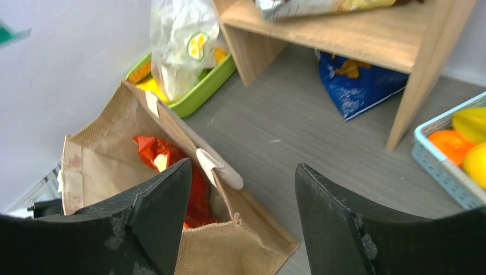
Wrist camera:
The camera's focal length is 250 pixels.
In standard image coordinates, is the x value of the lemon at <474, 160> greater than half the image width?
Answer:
Yes
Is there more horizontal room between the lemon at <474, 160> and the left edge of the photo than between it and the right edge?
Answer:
Yes
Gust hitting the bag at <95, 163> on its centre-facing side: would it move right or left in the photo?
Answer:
Left
